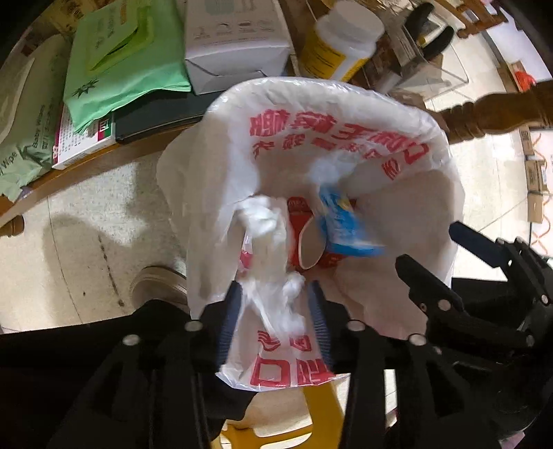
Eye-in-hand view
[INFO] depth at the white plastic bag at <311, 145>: 20.0 centimetres
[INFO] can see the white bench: N
